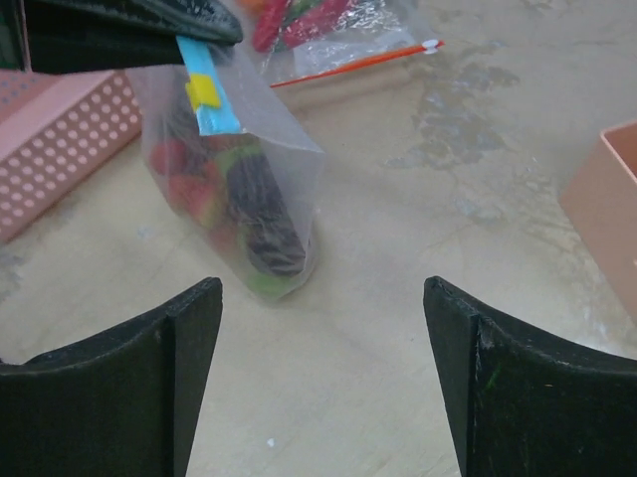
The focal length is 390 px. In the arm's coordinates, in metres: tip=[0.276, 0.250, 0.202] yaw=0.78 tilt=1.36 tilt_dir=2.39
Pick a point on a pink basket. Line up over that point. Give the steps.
Pink basket: at (63, 123)
Where the gripper would land: (370, 366)
Error right in the picture ≈ -0.299 m
Error up in the picture ≈ 0.241 m
Picture right, in the arm's axes = (cos(yaw), sin(yaw)) = (cos(0.78), sin(0.78)) = (0.711, 0.703)
Picture up, in the arm's axes = (-sin(yaw), cos(yaw)) = (-0.703, 0.711)
Move = error right × picture right + error up × picture up = -0.299 × (0.711, 0.703) + 0.241 × (-0.703, 0.711) = (-0.382, -0.039) m
Goal = tip + move = (0.276, 0.250) + (-0.382, -0.039) = (-0.106, 0.211) m
Distance to move = √((-0.382)² + (-0.039)²) = 0.384 m
Lined up before moving (within 0.02 m)? 0.384 ≥ 0.02, so no
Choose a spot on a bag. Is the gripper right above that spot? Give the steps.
Bag: at (304, 40)
Where the gripper would land: (370, 366)
Error right in the picture ≈ -0.054 m
Error up in the picture ≈ 0.368 m
Picture right, in the arm's axes = (cos(yaw), sin(yaw)) = (cos(0.78), sin(0.78)) = (0.711, 0.703)
Picture up, in the arm's axes = (-sin(yaw), cos(yaw)) = (-0.703, 0.711)
Move = error right × picture right + error up × picture up = -0.054 × (0.711, 0.703) + 0.368 × (-0.703, 0.711) = (-0.297, 0.224) m
Goal = tip + move = (0.276, 0.250) + (-0.297, 0.224) = (-0.021, 0.474) m
Distance to move = √((-0.297)² + 0.224²) = 0.372 m
Lined up (within 0.02 m)? 0.372 ≥ 0.02, so no
